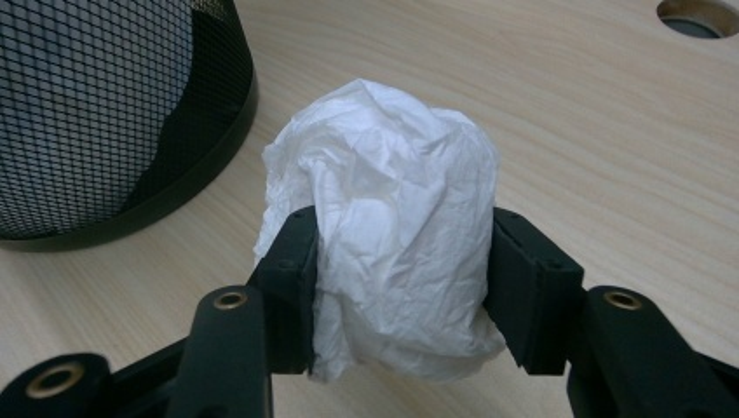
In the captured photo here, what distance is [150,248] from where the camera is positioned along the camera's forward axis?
18.8cm

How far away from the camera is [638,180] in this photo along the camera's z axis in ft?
0.608

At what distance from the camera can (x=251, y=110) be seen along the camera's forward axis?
0.226 meters

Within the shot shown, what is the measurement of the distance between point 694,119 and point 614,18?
94 millimetres

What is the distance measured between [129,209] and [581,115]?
0.243 metres

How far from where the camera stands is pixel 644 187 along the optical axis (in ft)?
0.601

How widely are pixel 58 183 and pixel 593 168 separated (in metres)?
0.247

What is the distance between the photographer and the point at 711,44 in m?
0.230

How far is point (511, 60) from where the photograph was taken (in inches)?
9.34

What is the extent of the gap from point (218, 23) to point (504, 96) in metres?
0.161

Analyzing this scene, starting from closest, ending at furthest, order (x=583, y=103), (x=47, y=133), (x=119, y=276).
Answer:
1. (x=47, y=133)
2. (x=119, y=276)
3. (x=583, y=103)

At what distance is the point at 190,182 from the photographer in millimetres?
197

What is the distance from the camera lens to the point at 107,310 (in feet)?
0.567

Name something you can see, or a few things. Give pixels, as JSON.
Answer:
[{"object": "mesh bin", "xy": [107, 114]}]

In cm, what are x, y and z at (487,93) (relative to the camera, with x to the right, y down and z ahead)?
(7.0, -6.9, 22.4)

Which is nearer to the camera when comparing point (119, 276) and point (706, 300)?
point (706, 300)

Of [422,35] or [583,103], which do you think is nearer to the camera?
[583,103]

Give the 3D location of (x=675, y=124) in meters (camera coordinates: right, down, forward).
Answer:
(0.164, -0.045, 0.201)
